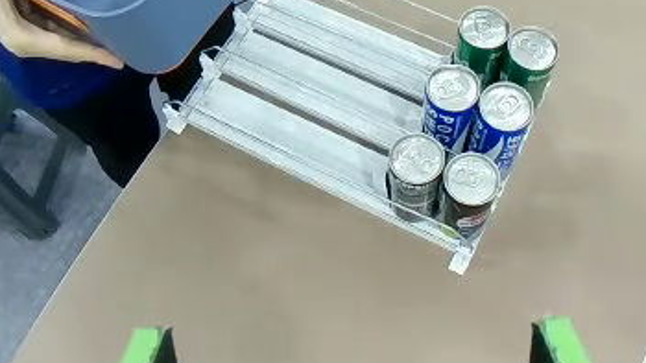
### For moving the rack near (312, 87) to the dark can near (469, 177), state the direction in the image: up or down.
down

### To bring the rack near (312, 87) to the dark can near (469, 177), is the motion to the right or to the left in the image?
right

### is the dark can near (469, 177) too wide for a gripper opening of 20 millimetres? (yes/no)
Yes.

